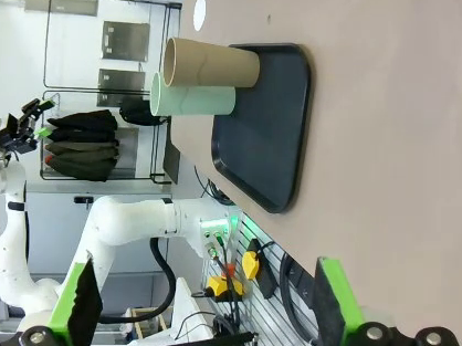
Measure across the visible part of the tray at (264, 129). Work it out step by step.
Actual span ≈ 26.4 cm
Edge pixels: (250, 197), (271, 44)
Span in the image = √((271 − 250)² + (197 − 44)²) = 154 px
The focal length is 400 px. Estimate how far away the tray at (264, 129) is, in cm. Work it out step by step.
Distance from the camera = focal length × actual span / span in the image = 400 × 26.4 / 154 = 68.6 cm
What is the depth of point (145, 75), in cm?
440.8
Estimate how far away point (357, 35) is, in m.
0.45
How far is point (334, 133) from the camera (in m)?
0.49
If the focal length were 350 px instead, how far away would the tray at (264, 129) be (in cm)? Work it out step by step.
Distance from the camera = focal length × actual span / span in the image = 350 × 26.4 / 154 = 60.0 cm
